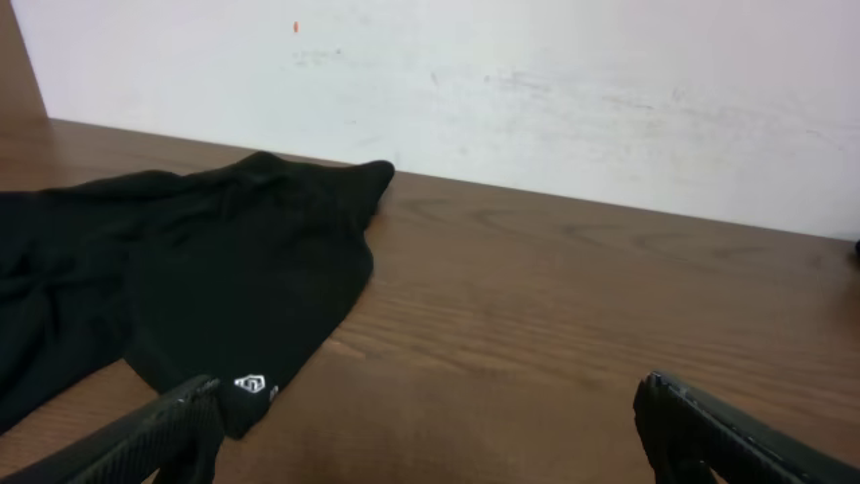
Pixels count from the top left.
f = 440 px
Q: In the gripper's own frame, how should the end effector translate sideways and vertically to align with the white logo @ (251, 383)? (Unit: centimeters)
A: 11.5 left, then 12.9 down
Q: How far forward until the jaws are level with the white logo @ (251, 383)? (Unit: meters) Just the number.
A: 0.137
